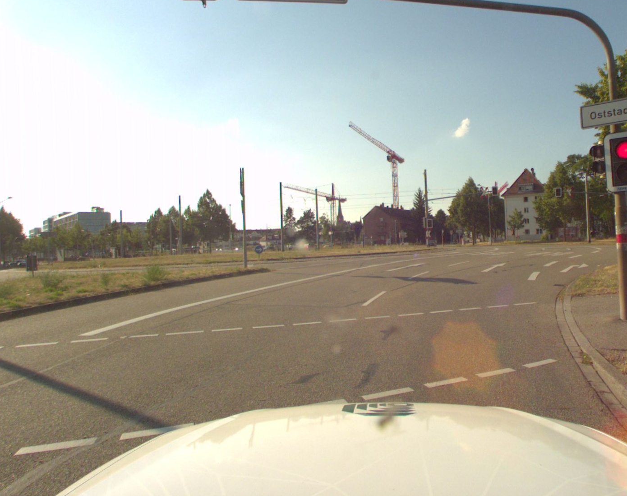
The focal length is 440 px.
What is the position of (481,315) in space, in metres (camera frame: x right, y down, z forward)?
(3.29, 1.30, 8.18)

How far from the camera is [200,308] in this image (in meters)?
10.7

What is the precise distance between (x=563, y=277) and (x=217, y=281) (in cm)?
1264

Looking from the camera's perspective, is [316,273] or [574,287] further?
[316,273]

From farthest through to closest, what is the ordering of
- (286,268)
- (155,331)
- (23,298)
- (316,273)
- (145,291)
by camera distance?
1. (286,268)
2. (316,273)
3. (145,291)
4. (23,298)
5. (155,331)

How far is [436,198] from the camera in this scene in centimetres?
4682

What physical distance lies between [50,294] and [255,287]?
5636mm

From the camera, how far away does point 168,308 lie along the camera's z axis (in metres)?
11.0

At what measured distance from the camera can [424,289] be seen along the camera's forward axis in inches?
493

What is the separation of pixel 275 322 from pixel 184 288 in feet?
26.3

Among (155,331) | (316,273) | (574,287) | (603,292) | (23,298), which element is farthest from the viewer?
(316,273)

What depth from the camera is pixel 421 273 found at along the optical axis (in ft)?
58.1

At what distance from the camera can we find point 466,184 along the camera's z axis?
76.0m

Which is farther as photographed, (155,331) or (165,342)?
(155,331)

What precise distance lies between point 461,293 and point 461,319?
3.60 m

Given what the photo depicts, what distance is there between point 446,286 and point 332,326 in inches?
256

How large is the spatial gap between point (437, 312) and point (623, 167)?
12427 mm

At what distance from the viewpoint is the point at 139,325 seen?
8.77m

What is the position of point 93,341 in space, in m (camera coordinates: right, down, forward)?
(-3.35, 1.44, 7.39)

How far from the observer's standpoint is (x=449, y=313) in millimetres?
8504

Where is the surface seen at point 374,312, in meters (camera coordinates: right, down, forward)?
(1.33, 1.32, 9.09)

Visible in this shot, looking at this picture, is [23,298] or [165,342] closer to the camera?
[165,342]

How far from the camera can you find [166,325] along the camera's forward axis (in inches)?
343
